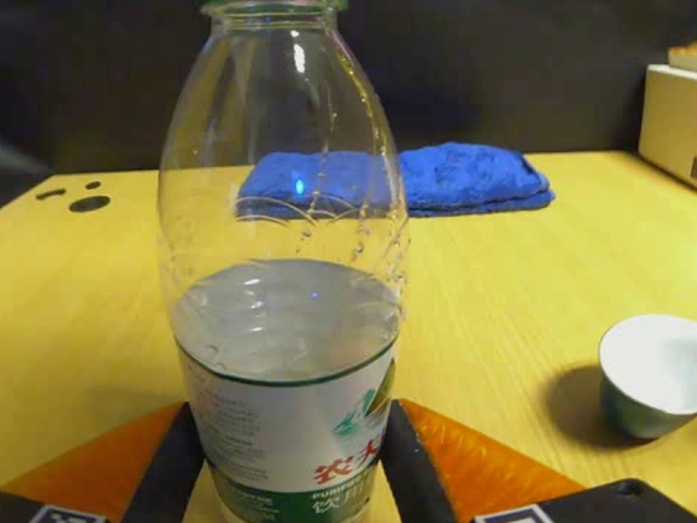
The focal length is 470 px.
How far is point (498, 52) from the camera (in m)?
0.517
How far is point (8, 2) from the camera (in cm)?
46.2
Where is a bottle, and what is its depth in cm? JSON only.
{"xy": [277, 169], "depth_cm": 8.9}
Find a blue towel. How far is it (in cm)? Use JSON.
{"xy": [466, 180], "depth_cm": 47.4}
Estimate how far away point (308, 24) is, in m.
0.092
